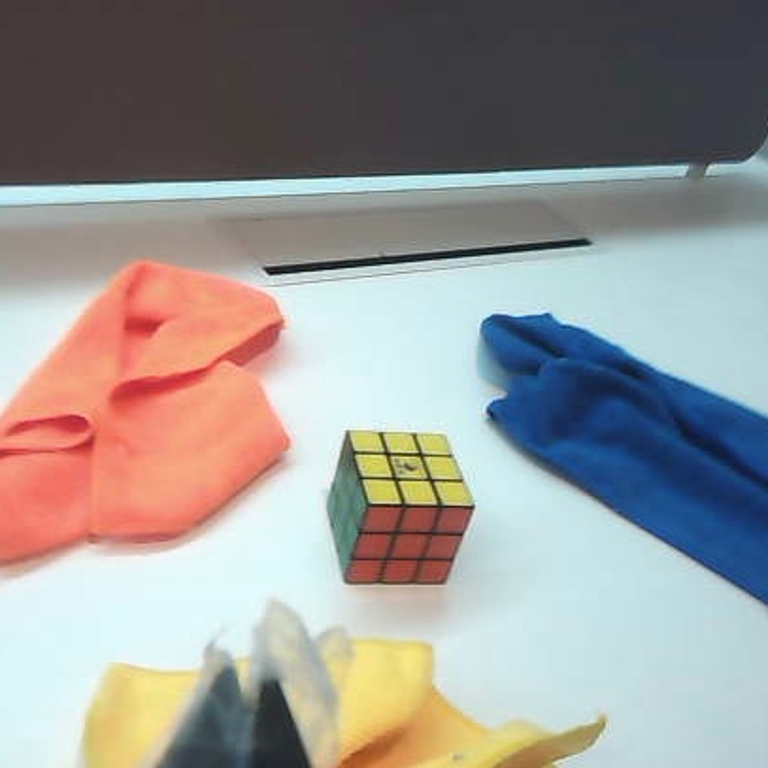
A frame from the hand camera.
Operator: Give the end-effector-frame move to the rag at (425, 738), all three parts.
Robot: 5.0 centimetres to the right, 24.5 centimetres down and 18.4 centimetres forward from the fingertips.
